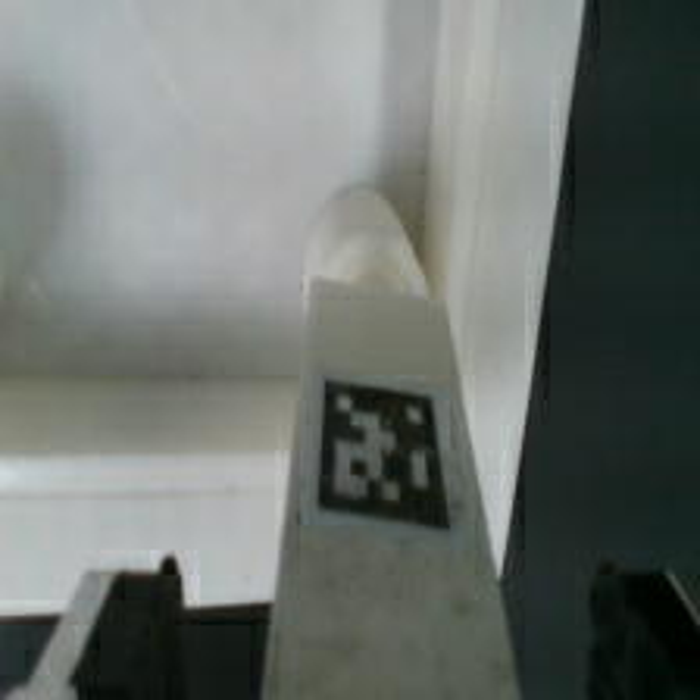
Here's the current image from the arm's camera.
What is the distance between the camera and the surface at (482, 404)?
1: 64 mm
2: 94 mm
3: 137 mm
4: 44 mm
3
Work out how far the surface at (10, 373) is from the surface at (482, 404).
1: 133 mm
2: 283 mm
1
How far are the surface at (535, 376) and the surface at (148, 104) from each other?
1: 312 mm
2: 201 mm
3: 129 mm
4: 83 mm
3
